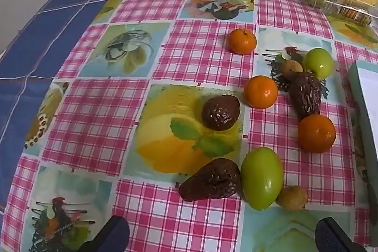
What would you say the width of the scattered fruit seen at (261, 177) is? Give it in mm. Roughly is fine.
36 millimetres.
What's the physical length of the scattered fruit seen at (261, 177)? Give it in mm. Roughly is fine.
53 millimetres.
